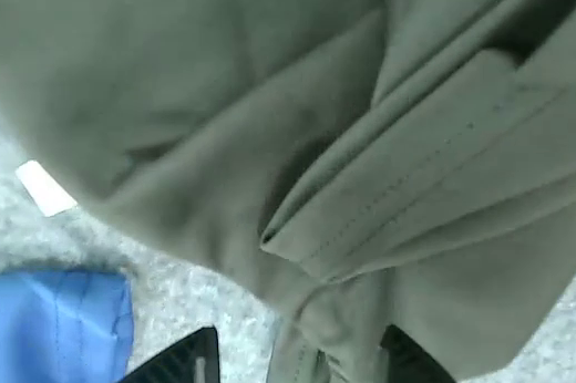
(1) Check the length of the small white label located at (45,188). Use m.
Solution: 0.016 m.
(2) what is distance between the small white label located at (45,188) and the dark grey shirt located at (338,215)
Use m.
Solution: About 0.080 m.
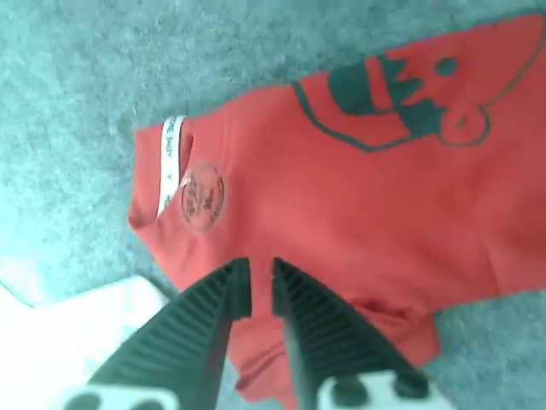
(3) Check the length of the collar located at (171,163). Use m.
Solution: 0.053 m.
